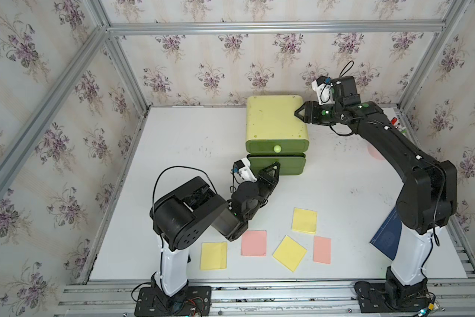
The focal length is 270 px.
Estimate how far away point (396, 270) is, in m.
0.653
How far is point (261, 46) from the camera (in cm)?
105.1
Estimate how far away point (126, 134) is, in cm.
112.9
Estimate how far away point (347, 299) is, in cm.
76.5
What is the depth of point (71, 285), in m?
0.799
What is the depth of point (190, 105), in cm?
125.8
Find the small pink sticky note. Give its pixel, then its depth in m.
(322, 248), 0.851 m
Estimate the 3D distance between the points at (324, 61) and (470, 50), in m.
0.487
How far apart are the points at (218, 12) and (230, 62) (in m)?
0.204
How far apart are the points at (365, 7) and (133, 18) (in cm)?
81.0
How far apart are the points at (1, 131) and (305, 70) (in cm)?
96.6
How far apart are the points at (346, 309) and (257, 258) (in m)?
0.277
